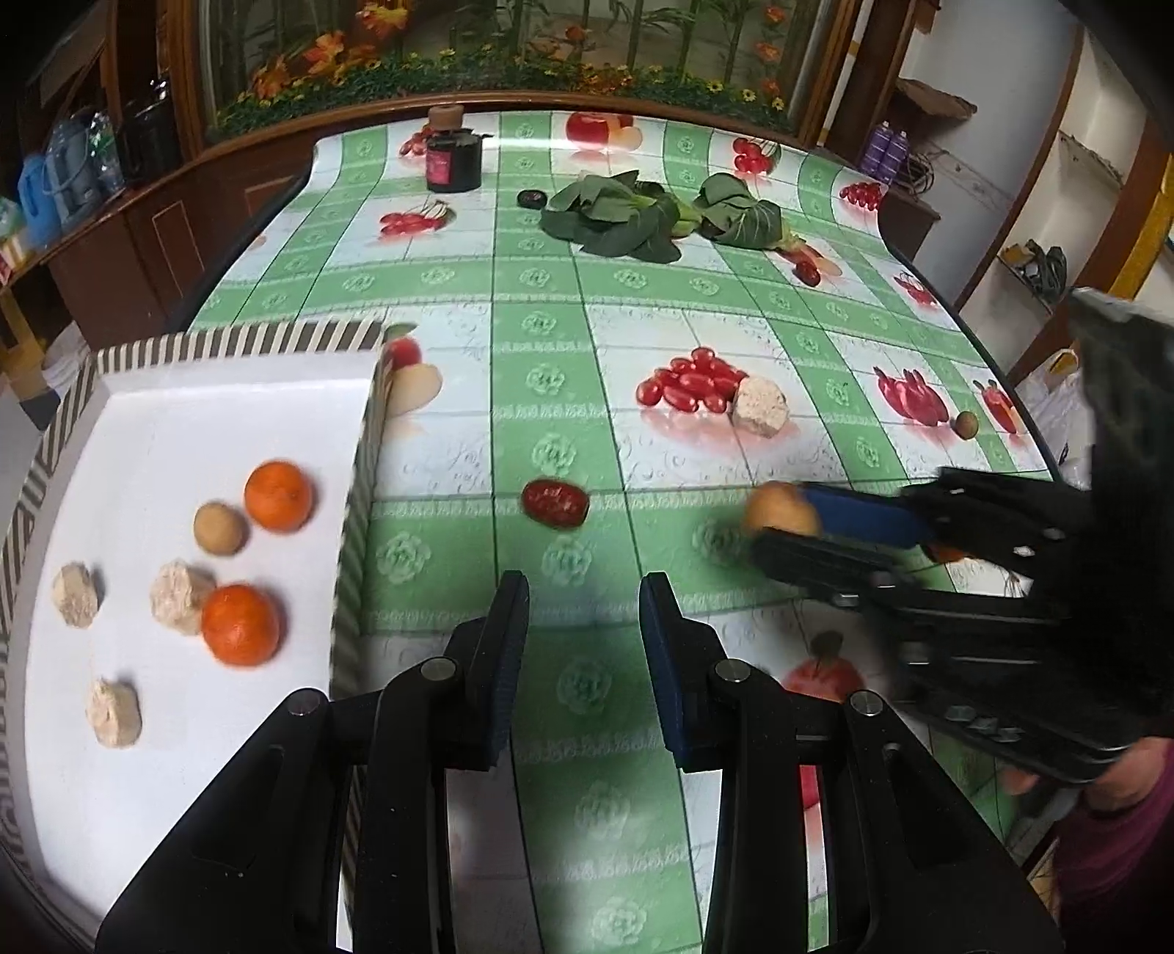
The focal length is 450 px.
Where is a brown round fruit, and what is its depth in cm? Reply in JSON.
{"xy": [219, 527], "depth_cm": 14.2}
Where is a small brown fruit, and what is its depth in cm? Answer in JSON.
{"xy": [963, 424], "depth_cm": 27.1}
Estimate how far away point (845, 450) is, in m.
0.244
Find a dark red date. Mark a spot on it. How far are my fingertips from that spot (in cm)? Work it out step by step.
Where the fingertips would meet: pixel (580, 597), depth ≈ 13.1 cm
Dark red date: pixel (556, 503), depth ≈ 18.3 cm
Ahead = object depth − fingertip depth = 18.3 − 13.1 = 5.2 cm
Right of the fingertips ≈ -1.0 cm
Down from the fingertips ≈ -2.5 cm
Distance = √(ahead² + right² + down²) = √(5.2² + (-1.0)² + (-2.5)²) = 5.9 cm
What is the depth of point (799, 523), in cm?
14.5
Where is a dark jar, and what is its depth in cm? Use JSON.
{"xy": [453, 160], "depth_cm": 34.2}
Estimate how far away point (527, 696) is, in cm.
15.1
